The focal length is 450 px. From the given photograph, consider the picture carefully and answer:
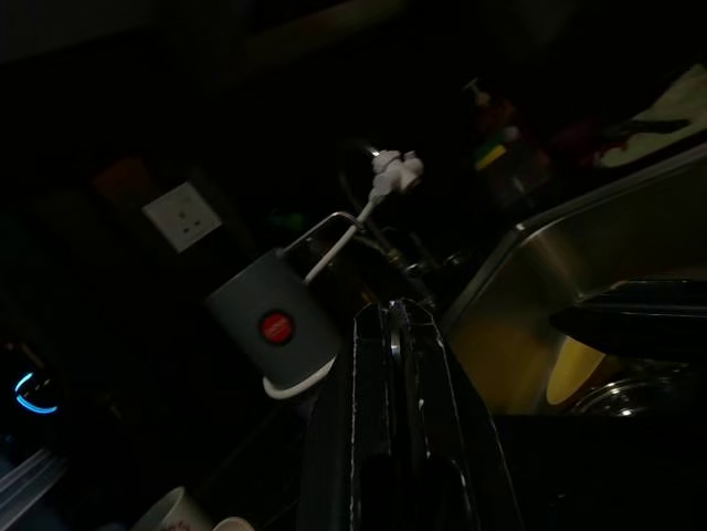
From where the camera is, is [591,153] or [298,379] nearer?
[298,379]

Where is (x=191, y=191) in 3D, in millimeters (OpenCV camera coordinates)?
(-236, -105, 643)

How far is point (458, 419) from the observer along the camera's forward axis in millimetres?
67

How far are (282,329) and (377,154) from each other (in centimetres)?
25.1

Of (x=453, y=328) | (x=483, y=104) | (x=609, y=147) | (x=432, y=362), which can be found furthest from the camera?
(x=483, y=104)

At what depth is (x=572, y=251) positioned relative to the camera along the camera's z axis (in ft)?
2.434

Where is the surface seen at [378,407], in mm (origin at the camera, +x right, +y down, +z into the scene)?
(3, 22, 70)

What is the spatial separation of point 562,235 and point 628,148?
16.5 centimetres

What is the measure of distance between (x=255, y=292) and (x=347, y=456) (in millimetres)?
484

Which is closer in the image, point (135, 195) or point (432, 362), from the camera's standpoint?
point (432, 362)

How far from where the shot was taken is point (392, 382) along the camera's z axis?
0.248 feet

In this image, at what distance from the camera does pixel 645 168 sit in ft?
2.138

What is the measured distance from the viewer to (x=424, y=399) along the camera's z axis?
0.229ft

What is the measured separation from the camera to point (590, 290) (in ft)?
2.461

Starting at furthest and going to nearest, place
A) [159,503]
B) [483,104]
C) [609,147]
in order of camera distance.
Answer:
[483,104]
[609,147]
[159,503]

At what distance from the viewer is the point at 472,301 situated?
26.29 inches

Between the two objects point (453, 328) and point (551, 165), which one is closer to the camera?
point (453, 328)

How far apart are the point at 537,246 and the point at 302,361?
446 millimetres

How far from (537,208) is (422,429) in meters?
0.888

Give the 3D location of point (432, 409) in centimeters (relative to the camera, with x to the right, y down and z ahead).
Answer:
(1.2, 2.2, 6.8)

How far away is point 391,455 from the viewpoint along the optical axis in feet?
0.209

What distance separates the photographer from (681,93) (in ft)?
2.337
